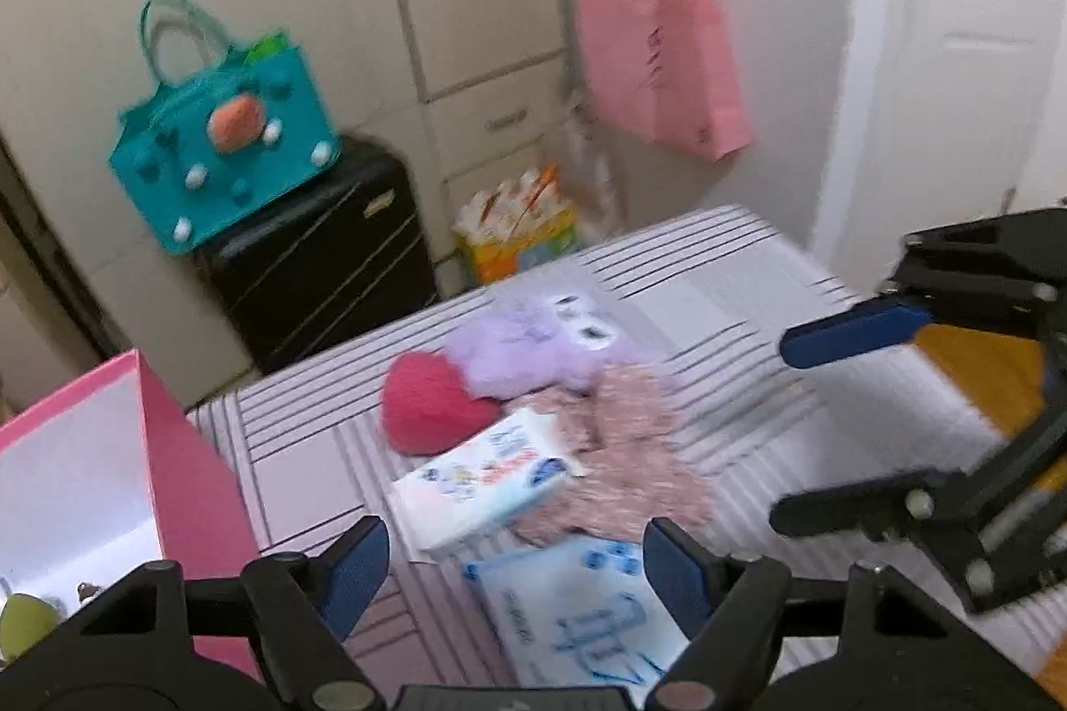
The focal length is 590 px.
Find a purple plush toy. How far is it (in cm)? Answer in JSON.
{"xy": [523, 348], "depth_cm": 29.2}
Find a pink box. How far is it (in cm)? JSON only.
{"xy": [98, 482], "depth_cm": 25.4}
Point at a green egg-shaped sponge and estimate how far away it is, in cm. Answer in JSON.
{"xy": [37, 620], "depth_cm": 22.2}
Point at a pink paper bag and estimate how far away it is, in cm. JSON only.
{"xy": [658, 59], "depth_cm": 80.6}
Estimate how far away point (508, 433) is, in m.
0.27
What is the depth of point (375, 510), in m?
0.29
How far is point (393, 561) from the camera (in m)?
0.27
